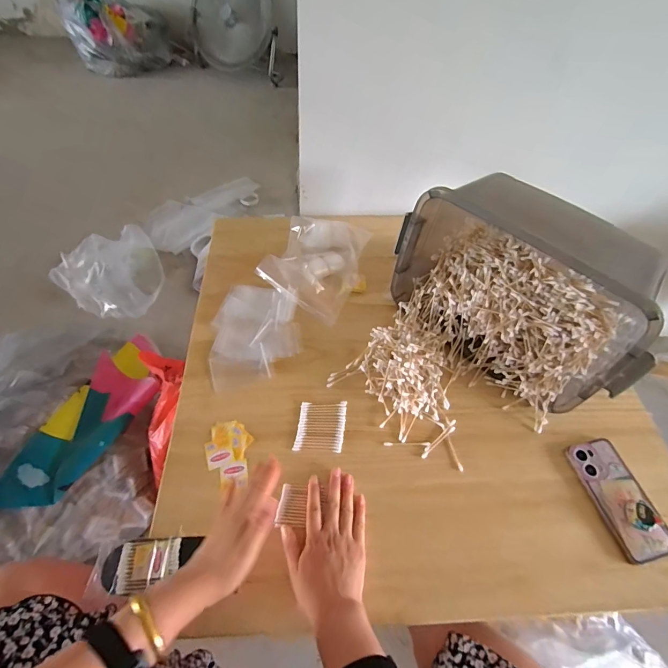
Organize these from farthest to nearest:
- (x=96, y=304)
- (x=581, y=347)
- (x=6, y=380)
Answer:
(x=96, y=304) > (x=6, y=380) > (x=581, y=347)

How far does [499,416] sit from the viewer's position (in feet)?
2.12

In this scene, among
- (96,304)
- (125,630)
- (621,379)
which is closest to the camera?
(125,630)

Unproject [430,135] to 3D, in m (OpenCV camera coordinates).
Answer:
(0.200, -0.412, 0.803)

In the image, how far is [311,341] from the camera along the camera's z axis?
70.8cm

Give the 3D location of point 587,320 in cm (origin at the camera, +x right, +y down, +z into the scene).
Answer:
(39.9, -2.1, 60.8)

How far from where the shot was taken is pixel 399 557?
0.51 metres

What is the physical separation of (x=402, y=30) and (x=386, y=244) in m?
0.38

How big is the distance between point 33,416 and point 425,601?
3.084 feet

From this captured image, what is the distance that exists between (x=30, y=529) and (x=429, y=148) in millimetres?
1215

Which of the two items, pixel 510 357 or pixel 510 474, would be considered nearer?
pixel 510 474

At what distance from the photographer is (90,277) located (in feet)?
4.09

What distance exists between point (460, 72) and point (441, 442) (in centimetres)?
70.8

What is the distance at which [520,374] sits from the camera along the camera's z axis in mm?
645

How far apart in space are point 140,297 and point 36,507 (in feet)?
2.34

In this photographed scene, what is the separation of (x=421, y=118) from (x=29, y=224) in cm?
170.3

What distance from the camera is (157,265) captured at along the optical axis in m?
1.43

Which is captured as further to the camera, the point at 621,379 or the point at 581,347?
the point at 581,347

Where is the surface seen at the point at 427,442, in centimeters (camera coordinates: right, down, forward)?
(14.5, 16.9, 60.4)

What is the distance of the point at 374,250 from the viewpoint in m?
0.85

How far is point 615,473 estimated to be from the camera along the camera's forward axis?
22.99 inches

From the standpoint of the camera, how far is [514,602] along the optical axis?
1.634 ft

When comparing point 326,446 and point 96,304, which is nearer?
point 326,446
